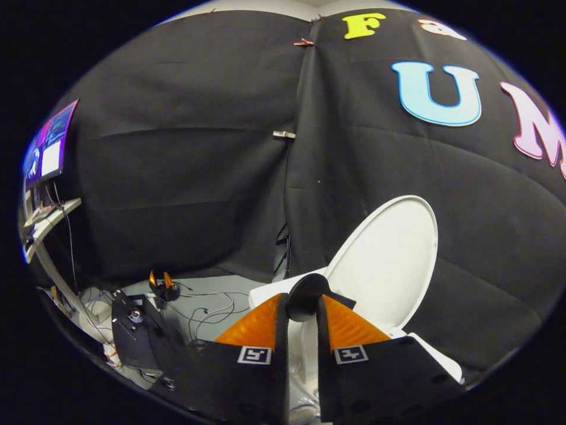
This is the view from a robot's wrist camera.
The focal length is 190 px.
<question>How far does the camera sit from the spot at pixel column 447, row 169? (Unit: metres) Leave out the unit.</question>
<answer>0.429</answer>
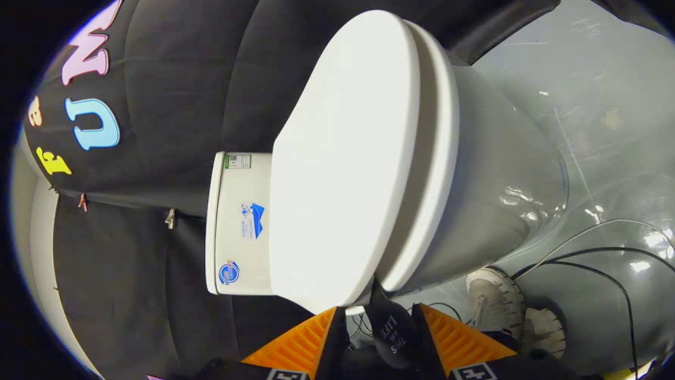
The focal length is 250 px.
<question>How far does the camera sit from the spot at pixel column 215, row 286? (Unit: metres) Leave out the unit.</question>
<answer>0.439</answer>
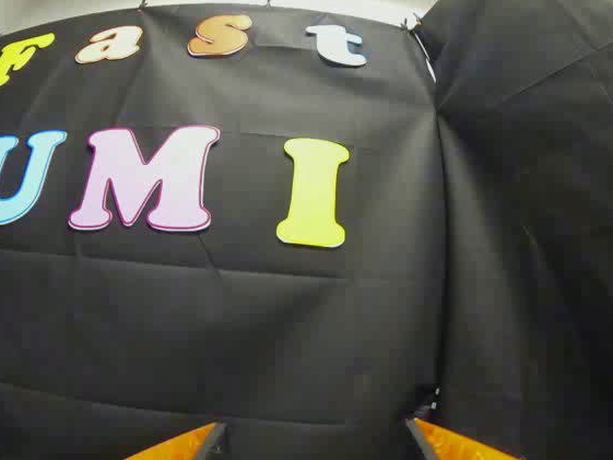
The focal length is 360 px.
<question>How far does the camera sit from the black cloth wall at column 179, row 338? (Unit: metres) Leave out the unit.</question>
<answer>0.712</answer>
